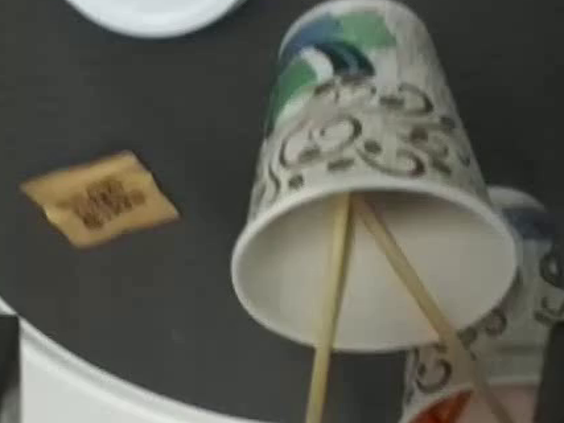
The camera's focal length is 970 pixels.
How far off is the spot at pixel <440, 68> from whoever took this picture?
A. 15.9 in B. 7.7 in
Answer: A. 15.9 in
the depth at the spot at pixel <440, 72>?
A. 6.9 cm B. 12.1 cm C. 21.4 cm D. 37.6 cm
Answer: D. 37.6 cm
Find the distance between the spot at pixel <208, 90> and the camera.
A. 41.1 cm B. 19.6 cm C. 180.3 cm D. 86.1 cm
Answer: A. 41.1 cm
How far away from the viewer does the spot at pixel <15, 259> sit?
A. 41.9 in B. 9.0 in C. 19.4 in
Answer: C. 19.4 in
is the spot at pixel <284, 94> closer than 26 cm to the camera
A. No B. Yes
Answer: A. No
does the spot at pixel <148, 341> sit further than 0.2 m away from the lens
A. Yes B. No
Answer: A. Yes
